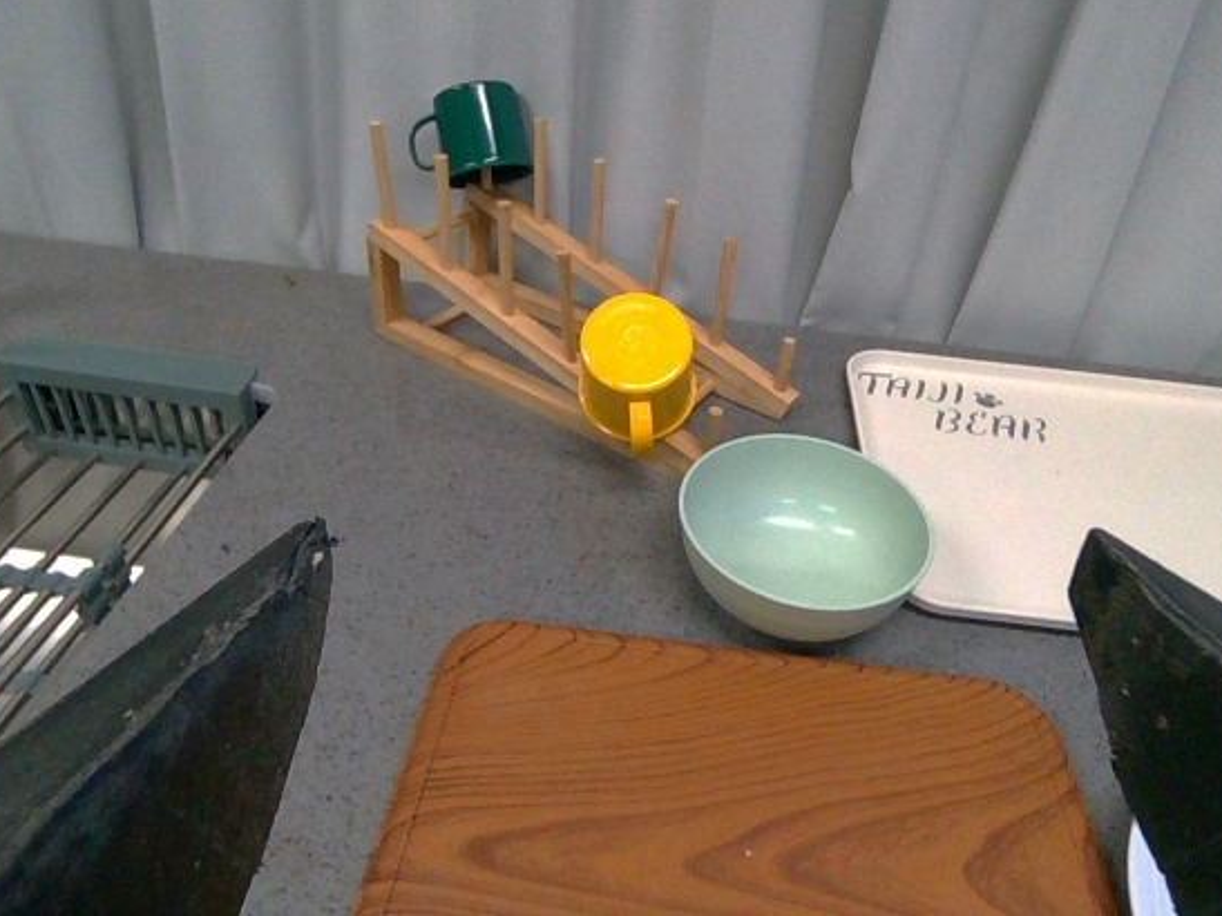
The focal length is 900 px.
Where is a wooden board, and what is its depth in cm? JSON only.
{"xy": [595, 771], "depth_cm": 39.6}
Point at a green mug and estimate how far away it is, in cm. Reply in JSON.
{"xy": [474, 112], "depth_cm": 69.3}
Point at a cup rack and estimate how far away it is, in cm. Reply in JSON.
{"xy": [501, 311], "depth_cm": 63.5}
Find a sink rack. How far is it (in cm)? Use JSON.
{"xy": [39, 508], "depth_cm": 63.3}
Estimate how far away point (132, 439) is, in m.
0.690
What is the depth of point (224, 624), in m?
0.079
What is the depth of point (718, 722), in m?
0.421
